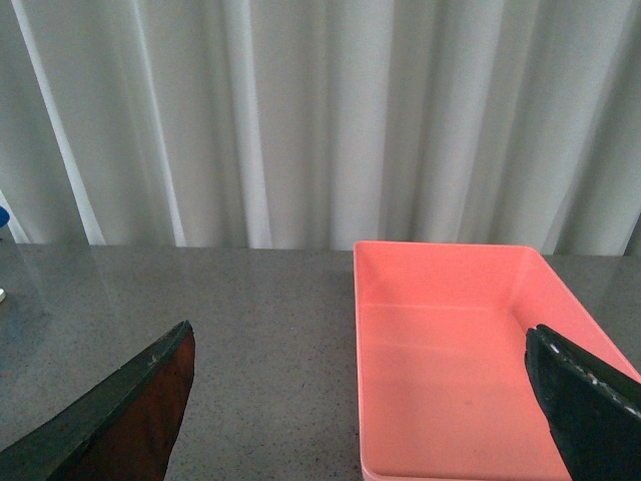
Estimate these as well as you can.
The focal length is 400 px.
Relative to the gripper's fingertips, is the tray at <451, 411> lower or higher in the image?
lower
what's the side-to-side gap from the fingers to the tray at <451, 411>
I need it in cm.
13.2cm right
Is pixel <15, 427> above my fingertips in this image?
no
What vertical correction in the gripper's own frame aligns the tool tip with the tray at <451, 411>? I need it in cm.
30.0cm down
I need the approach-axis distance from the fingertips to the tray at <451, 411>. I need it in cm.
20.6cm
